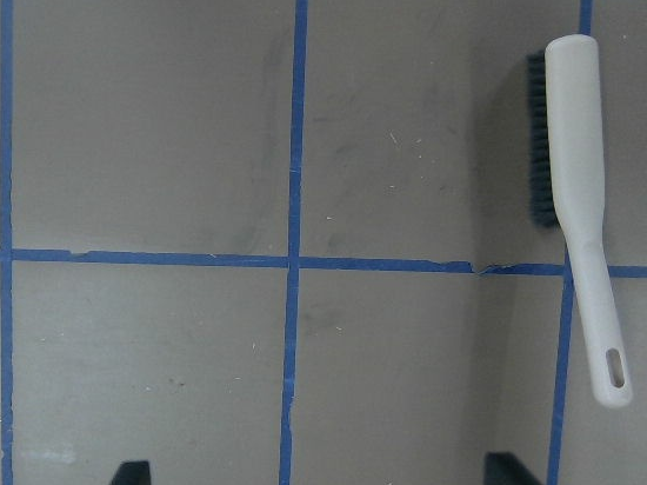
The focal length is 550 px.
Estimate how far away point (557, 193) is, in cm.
41.5
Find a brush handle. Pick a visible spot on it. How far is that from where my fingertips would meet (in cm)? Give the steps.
Where the fingertips would meet: pixel (313, 469), depth ≈ 16.0 cm
Brush handle: pixel (572, 67), depth ≈ 40.3 cm
Forward = object depth − fingertip depth = 40.3 − 16.0 = 24.3 cm
Right of the fingertips ≈ 21.0 cm
Down from the fingertips ≈ -21.0 cm
Distance = √(forward² + right² + down²) = √(24.3² + 21.0² + (-21.0)²) = 38.4 cm
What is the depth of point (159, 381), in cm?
47.3
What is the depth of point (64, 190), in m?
0.456
